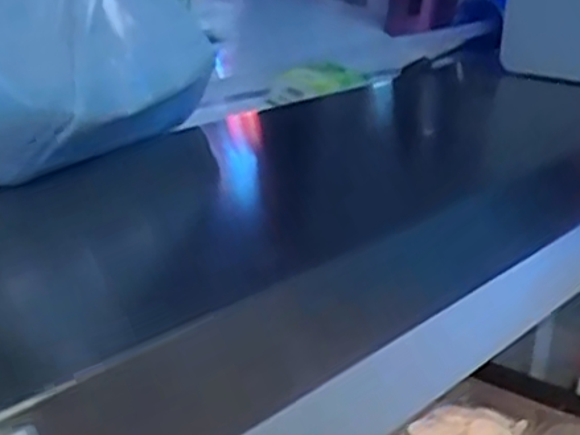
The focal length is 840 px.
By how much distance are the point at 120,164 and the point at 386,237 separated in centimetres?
17.4

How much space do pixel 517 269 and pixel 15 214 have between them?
243 mm

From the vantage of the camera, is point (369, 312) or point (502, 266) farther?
point (502, 266)

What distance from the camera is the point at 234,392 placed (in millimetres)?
266

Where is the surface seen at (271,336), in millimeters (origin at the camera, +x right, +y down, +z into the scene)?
(-6, 41, 286)

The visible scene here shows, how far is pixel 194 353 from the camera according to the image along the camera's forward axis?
261mm

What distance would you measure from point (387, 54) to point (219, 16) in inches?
7.87

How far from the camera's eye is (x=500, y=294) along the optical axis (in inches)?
15.29

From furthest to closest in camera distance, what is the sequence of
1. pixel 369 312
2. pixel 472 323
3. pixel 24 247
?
pixel 24 247
pixel 472 323
pixel 369 312

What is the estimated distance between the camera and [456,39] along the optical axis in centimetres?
96.6

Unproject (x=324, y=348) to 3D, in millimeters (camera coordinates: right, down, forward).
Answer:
(12, 47, 301)

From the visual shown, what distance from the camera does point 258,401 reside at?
0.271 m

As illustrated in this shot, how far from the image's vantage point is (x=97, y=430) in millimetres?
231

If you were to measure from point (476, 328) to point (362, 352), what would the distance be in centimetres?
7.9

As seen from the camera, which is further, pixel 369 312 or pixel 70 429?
pixel 369 312

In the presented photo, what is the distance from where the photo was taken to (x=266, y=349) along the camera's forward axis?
11.03 inches

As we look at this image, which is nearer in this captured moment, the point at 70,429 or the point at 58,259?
the point at 70,429

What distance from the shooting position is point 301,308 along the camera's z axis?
0.300m

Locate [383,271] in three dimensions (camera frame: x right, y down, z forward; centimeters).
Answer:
(3.7, 2.2, 33.6)

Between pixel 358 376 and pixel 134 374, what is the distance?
0.099m

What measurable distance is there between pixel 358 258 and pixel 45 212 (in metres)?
0.172

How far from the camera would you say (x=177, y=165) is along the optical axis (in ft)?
1.677

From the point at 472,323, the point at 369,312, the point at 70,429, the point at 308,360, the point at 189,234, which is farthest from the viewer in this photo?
the point at 189,234
